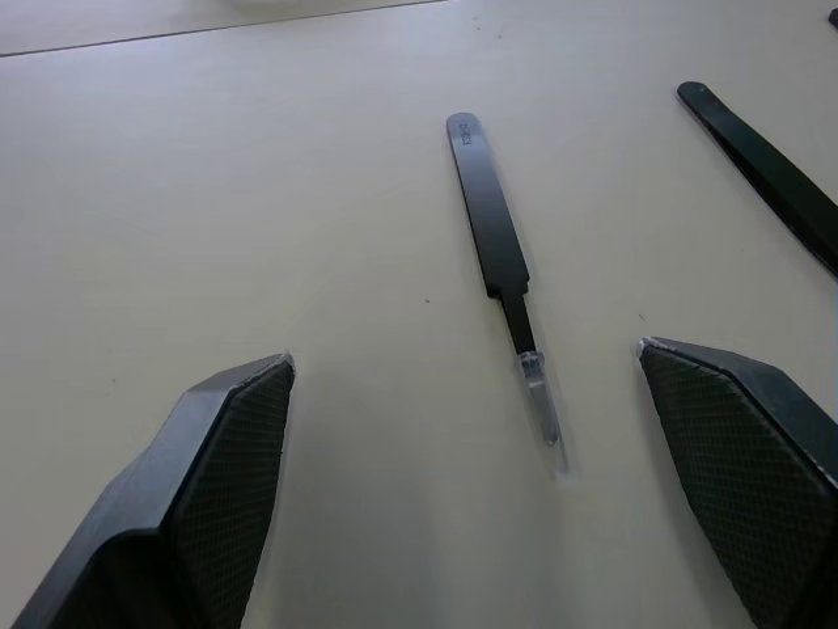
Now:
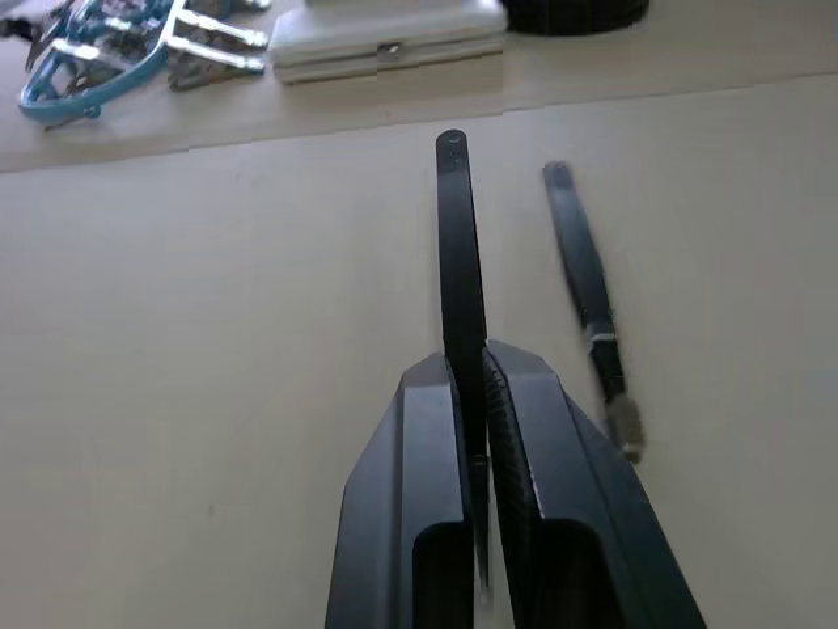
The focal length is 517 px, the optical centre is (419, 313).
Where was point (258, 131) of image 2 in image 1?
out of view
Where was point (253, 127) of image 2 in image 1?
out of view
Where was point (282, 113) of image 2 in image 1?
out of view
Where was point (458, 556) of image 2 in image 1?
on the gripper
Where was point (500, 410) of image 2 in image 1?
on the gripper
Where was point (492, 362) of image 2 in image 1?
on the gripper
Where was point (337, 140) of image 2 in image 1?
out of view
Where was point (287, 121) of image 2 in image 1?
out of view
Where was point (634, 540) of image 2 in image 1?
on the gripper
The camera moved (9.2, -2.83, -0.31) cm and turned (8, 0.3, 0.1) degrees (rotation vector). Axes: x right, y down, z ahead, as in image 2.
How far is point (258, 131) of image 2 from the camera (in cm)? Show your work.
In image 1: out of view, so can't triangulate
Depth ≈ 24.2 cm
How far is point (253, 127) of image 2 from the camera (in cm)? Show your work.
In image 1: out of view, so can't triangulate
Depth ≈ 24.6 cm
